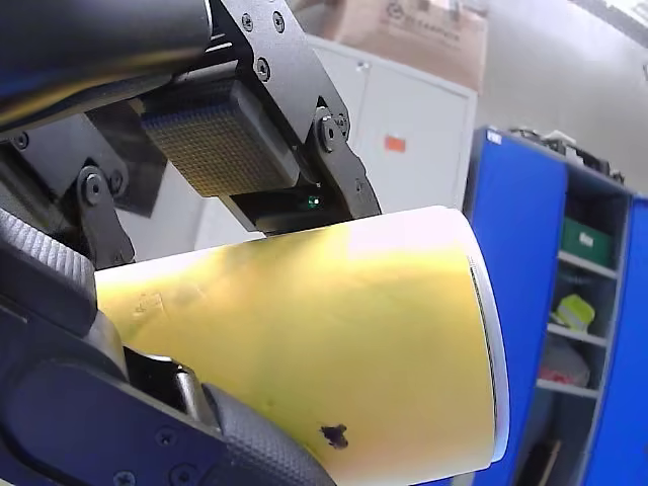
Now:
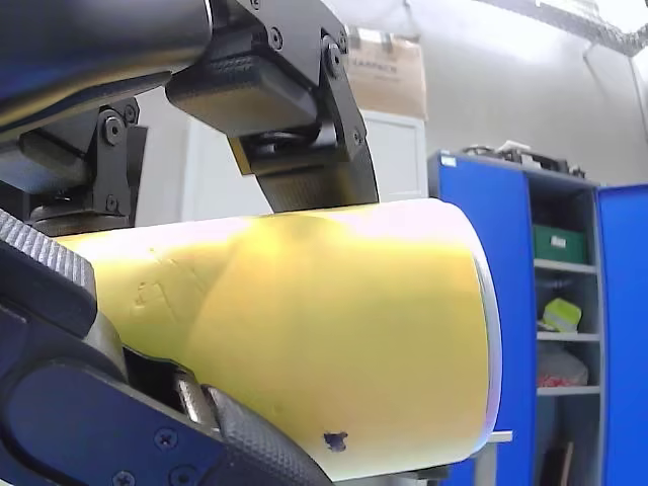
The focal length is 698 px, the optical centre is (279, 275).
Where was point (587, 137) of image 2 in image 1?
[633, 144]
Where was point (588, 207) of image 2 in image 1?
[621, 212]
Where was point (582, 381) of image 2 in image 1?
[582, 382]
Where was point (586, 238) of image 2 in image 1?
[614, 242]
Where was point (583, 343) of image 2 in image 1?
[591, 345]
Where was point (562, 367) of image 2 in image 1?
[566, 363]
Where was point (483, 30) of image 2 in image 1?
[551, 20]
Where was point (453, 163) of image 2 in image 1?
[498, 141]
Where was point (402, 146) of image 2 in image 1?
[451, 113]
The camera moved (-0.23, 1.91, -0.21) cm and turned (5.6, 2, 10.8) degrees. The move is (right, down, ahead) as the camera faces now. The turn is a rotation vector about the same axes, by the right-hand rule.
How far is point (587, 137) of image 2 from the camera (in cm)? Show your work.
In image 1: (633, 144)
Lens distortion: too large to triangulate
Depth: about 326.0 cm
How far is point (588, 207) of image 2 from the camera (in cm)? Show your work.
In image 1: (621, 212)
Lens distortion: too large to triangulate
Depth: about 302.0 cm
